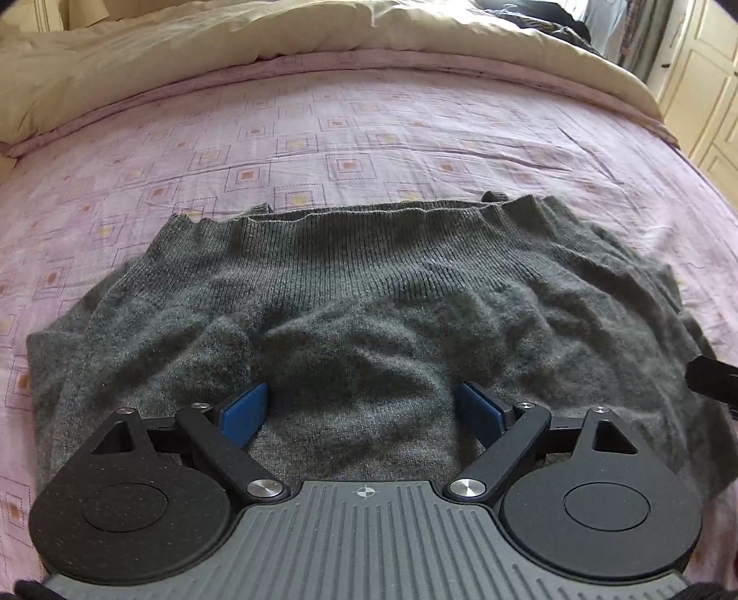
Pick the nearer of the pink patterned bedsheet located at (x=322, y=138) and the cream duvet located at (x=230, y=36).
pink patterned bedsheet
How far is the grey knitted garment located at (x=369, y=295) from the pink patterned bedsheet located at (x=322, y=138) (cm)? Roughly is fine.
19
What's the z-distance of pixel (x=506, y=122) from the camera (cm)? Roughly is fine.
36
